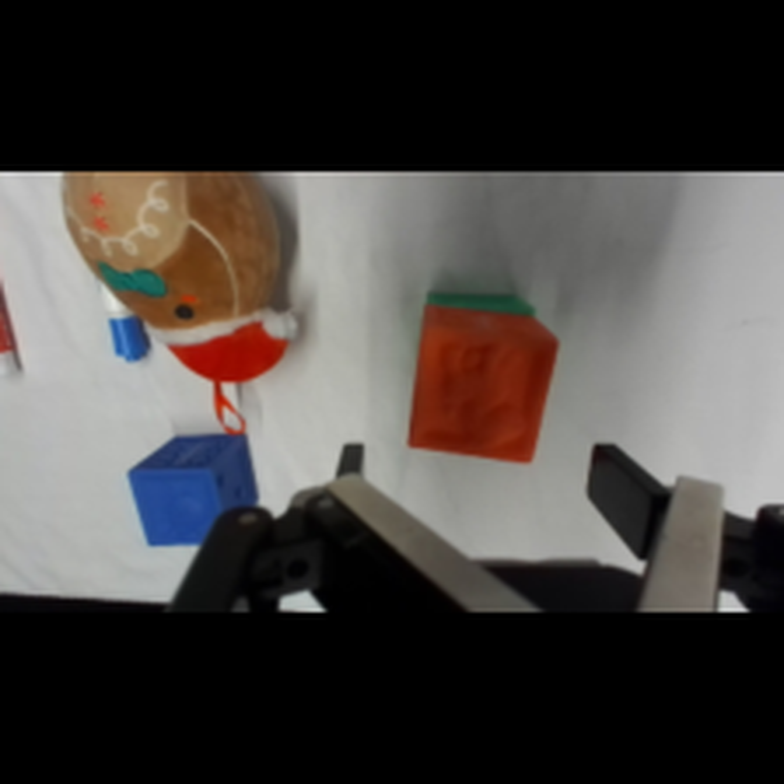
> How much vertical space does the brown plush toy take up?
7.8 centimeters
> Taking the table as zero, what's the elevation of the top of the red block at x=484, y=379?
9.6 centimeters
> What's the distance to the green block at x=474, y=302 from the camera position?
22.6 centimeters
